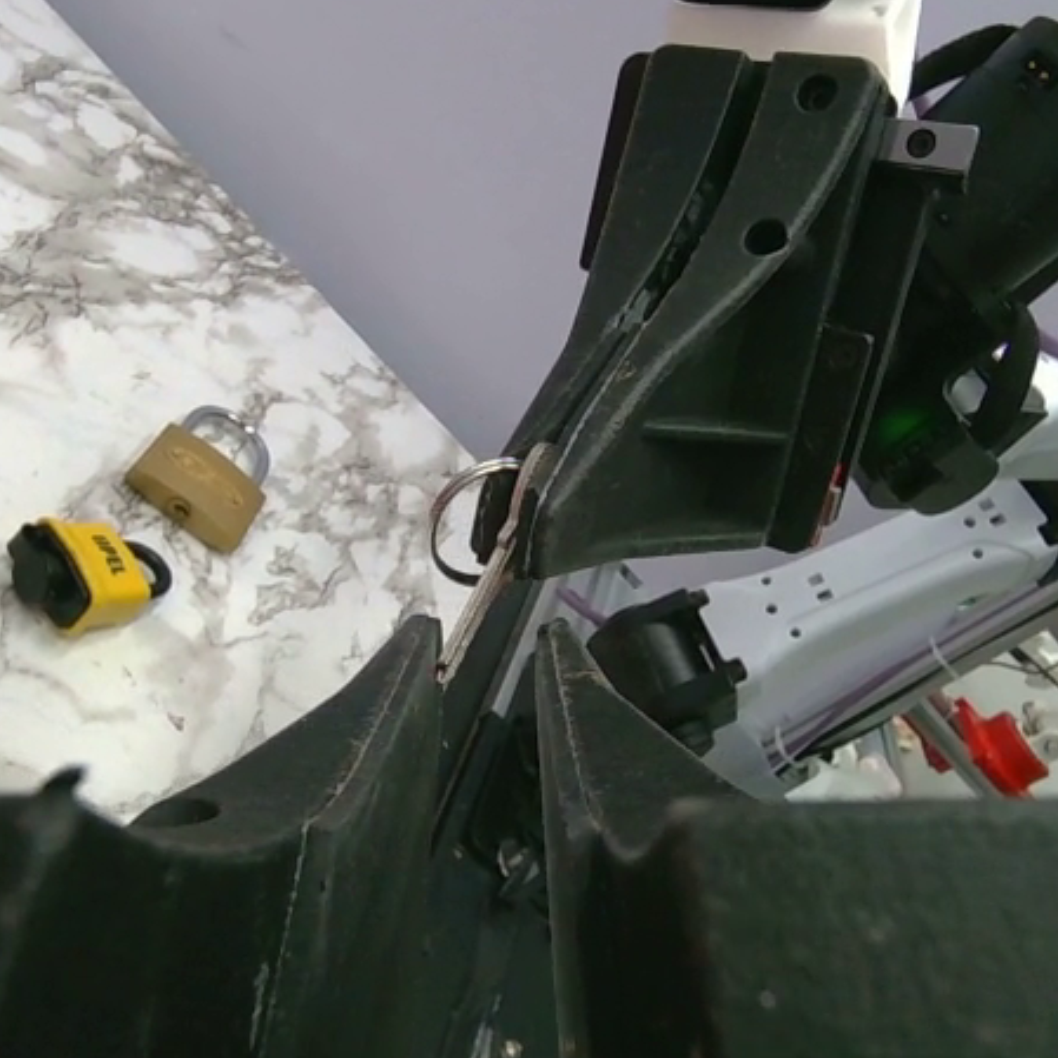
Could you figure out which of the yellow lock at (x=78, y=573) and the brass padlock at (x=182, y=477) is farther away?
the brass padlock

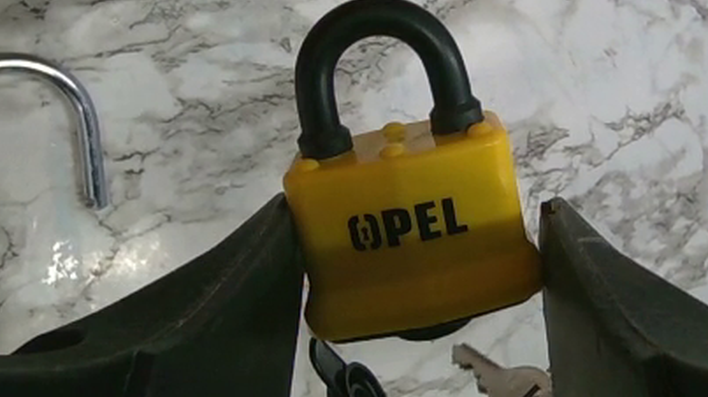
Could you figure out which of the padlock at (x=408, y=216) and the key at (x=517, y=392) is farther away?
the key

